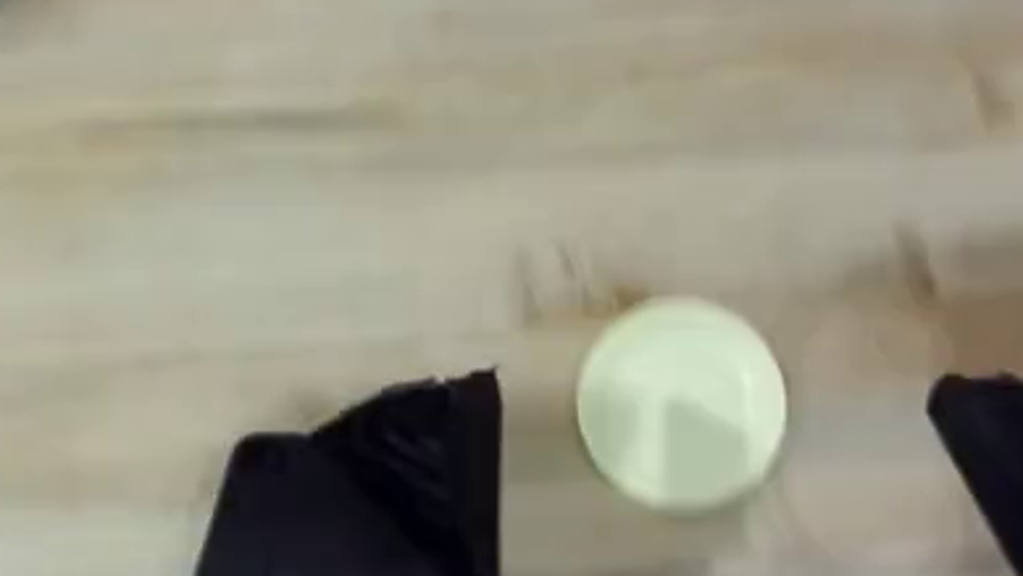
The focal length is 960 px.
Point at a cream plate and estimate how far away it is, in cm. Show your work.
Location: (682, 401)
Endpoints: (679, 298), (679, 511)
Size in the image = 511 - 298 = 213 px
Physical size: about 11.7 cm
Distance from the camera = focal length * physical size / size in the image = 960 * 11.7 / 213 = 52.7 cm
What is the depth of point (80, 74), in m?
0.543
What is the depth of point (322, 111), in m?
0.546
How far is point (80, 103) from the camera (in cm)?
54.0
